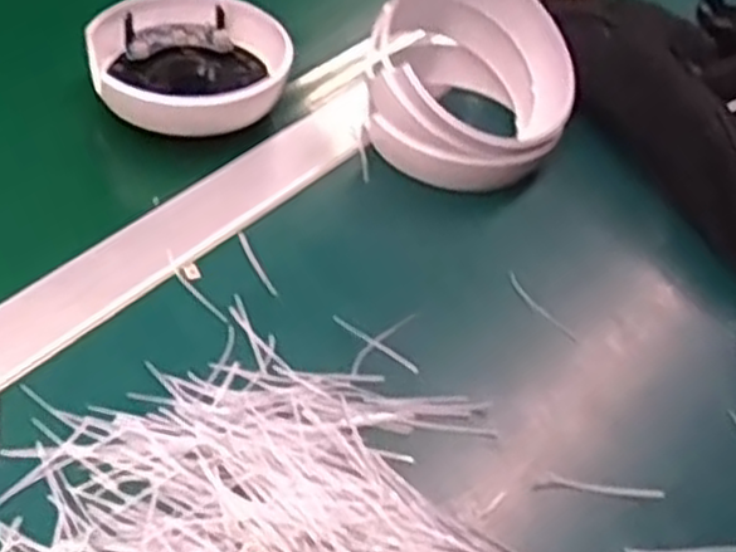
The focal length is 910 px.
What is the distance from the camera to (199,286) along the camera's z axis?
0.445 m

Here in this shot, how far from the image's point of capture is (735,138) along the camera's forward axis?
20.01 inches

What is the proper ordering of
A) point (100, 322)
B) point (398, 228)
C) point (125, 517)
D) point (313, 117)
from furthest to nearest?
point (313, 117), point (398, 228), point (100, 322), point (125, 517)

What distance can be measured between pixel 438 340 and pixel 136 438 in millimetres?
153

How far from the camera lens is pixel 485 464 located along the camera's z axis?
398 millimetres

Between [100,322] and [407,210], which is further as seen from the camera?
[407,210]

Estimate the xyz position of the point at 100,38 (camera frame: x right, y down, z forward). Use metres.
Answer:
(-0.159, -0.141, 0.535)

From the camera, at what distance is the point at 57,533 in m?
0.341

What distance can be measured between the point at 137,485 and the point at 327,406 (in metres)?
0.089

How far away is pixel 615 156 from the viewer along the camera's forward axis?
0.556 meters

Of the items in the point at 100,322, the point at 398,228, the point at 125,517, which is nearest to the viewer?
the point at 125,517

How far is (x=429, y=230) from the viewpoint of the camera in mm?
501

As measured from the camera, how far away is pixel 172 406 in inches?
15.37

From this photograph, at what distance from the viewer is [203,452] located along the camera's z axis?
0.375 meters

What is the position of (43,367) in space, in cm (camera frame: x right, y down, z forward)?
(-14.4, 4.1, 39.8)

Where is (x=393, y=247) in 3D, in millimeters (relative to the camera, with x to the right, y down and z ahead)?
(13, -15, 486)

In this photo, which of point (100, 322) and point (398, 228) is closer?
point (100, 322)

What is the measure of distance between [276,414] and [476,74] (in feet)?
0.946

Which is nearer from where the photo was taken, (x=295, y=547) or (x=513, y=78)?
(x=295, y=547)

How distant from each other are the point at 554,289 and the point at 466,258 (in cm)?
4.9

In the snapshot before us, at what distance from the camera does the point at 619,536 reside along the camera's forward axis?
382 millimetres

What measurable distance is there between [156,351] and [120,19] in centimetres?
23.2

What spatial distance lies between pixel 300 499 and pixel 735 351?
240mm
